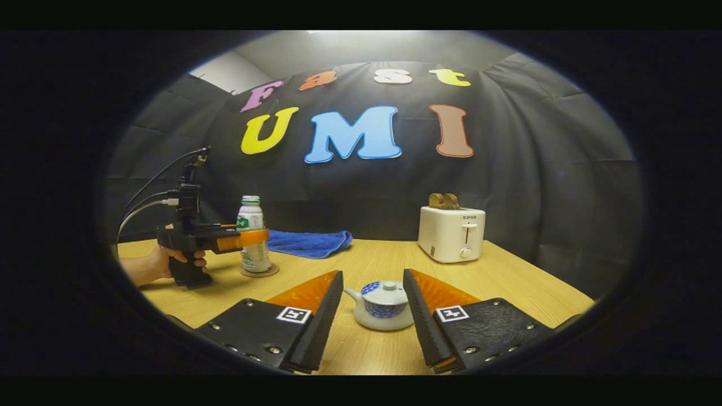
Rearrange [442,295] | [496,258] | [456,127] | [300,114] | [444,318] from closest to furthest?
[444,318] → [442,295] → [496,258] → [456,127] → [300,114]

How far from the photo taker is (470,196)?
0.572 meters

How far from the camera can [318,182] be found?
0.650 m

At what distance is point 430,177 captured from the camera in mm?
592

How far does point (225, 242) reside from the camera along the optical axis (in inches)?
8.65

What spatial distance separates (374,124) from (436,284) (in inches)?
26.03

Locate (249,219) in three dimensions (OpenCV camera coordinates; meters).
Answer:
(-0.209, 0.025, 0.284)

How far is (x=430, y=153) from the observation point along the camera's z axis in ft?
1.915

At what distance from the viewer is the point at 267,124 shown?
2.298 ft

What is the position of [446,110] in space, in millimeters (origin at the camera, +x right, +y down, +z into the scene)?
(347, -453, 572)

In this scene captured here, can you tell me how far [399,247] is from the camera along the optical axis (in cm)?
54.9

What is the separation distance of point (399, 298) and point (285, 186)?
653 mm

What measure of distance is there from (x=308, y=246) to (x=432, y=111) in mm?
726

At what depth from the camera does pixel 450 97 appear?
570mm

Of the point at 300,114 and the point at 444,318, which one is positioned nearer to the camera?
the point at 444,318

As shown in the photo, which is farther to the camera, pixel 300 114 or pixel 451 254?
pixel 300 114

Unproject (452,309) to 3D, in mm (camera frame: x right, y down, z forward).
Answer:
(45, 58, 67)

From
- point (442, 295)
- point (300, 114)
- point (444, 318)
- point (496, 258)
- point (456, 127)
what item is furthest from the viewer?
point (300, 114)

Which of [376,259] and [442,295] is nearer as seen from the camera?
[442,295]

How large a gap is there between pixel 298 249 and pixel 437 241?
0.375 meters

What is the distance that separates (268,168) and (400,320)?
77.0 cm

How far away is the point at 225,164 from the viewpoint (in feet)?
2.324

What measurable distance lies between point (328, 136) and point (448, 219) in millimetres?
552
